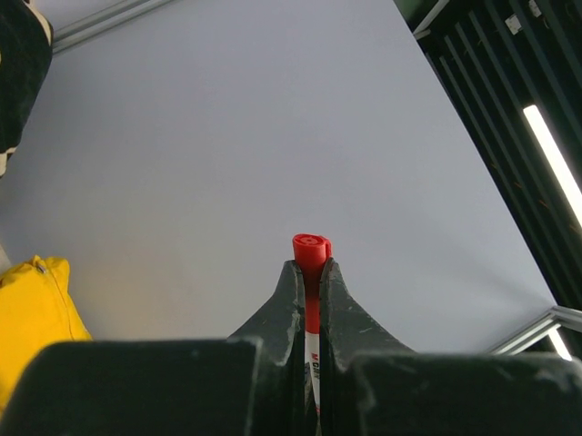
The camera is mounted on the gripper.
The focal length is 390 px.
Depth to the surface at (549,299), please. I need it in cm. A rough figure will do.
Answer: 87 centimeters
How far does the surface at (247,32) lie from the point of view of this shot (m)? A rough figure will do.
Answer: 0.84 meters
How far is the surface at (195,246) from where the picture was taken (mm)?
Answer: 821 millimeters
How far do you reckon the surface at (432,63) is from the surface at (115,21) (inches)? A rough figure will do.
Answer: 100 inches
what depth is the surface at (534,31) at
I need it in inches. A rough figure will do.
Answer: 76 inches
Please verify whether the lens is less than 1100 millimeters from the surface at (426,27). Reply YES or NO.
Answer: NO
